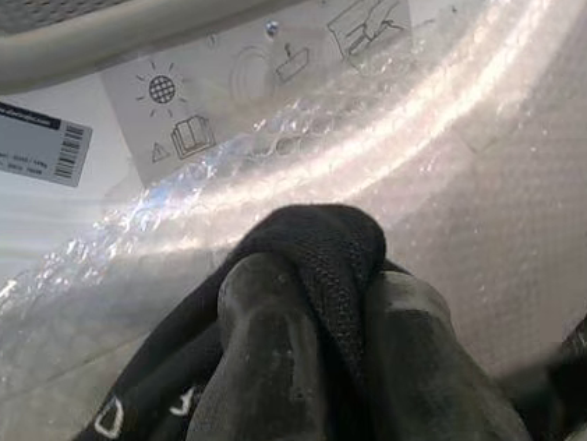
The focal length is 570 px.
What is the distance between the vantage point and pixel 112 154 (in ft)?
0.628

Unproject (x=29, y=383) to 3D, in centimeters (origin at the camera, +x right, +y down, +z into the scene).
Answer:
(-8.2, 5.0, 16.9)

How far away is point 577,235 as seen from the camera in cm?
31.7

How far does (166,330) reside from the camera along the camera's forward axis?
0.112 meters

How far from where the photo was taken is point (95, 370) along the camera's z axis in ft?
0.586

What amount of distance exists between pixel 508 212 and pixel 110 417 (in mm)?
215

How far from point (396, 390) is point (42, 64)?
0.153 metres

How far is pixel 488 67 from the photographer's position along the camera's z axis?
0.845 ft

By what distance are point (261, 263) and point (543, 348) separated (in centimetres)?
30.2

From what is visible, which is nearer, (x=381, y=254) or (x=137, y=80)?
(x=381, y=254)

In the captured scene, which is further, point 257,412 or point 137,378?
point 137,378

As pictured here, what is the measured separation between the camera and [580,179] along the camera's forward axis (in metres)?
0.298

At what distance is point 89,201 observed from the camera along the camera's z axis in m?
0.187

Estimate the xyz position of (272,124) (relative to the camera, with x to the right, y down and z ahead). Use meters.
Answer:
(-0.008, -0.037, 0.221)

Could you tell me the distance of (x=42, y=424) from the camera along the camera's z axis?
17.4 cm

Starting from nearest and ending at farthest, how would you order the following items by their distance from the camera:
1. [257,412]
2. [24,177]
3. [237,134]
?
1. [257,412]
2. [24,177]
3. [237,134]

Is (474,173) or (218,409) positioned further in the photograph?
(474,173)

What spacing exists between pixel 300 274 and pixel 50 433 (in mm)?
133

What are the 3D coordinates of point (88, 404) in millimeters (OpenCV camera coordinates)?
(-67, 60, 180)

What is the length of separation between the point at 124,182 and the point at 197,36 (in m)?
0.058

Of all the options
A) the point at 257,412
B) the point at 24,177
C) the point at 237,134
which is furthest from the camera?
the point at 237,134

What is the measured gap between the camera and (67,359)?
17.4 cm

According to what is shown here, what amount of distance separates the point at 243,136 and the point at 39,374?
0.109 metres
